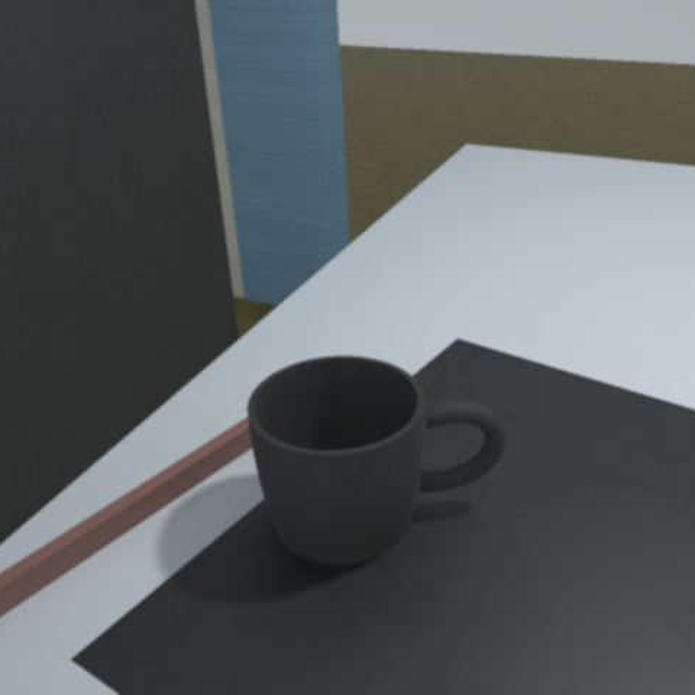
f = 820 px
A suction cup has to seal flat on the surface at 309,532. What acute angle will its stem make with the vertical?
82 degrees
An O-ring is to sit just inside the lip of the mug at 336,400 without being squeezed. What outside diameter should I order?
0.073 m
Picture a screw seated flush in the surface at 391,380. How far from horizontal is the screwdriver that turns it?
1 degree
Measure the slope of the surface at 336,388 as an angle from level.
88 degrees
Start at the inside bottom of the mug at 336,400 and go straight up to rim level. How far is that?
0.061 m
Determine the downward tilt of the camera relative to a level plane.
30 degrees
